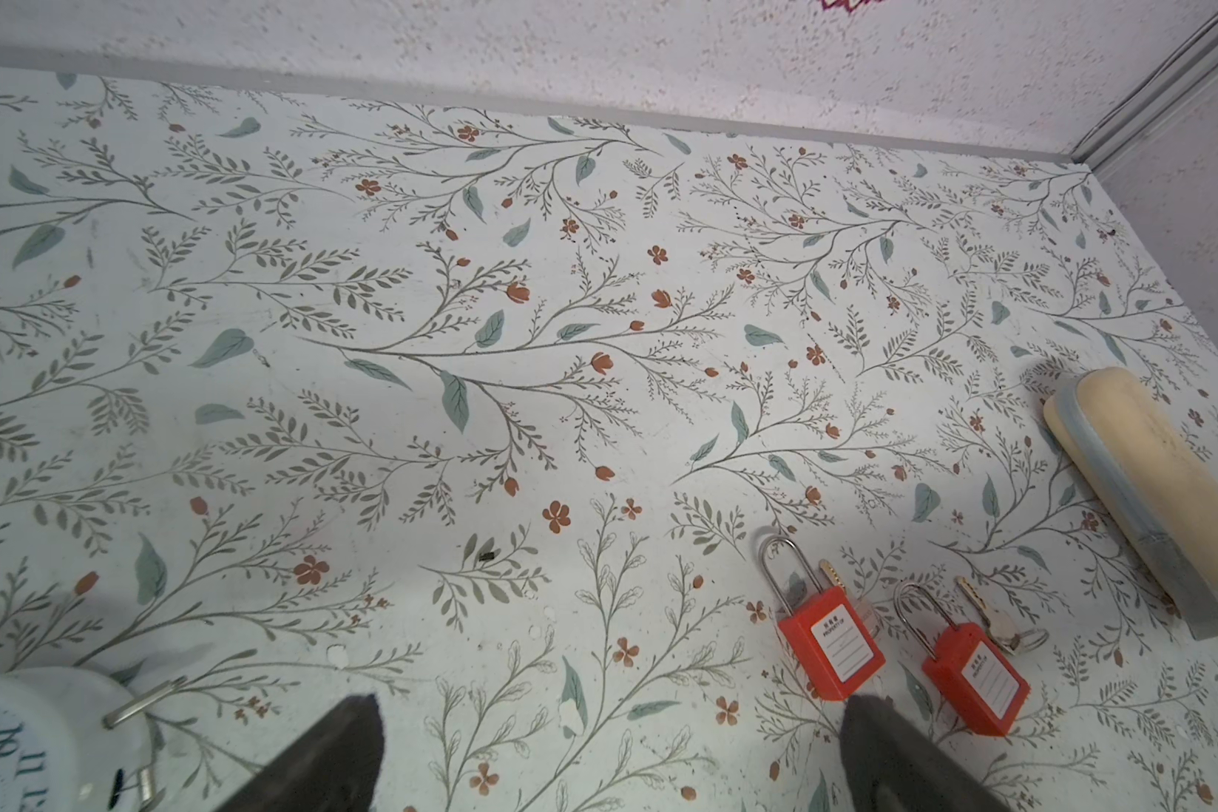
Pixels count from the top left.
1. After flipping this image so left swaps with right, is the white alarm clock on the left or right? Answer in JSON.
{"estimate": "right"}
2. If the white alarm clock were nudged toward the picture's centre line, which way would it travel, right or left? Answer in JSON.
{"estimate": "right"}
